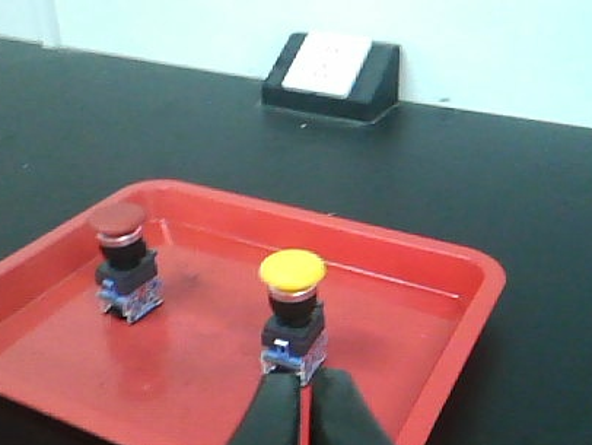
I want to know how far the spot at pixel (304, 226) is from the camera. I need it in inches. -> around 22.5 inches
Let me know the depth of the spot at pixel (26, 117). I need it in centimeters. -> around 87.2 centimeters
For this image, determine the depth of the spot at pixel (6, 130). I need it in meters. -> around 0.841 meters
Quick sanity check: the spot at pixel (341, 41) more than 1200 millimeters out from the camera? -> no
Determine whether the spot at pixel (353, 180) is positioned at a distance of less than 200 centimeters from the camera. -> yes
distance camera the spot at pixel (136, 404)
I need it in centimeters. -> around 43.1 centimeters
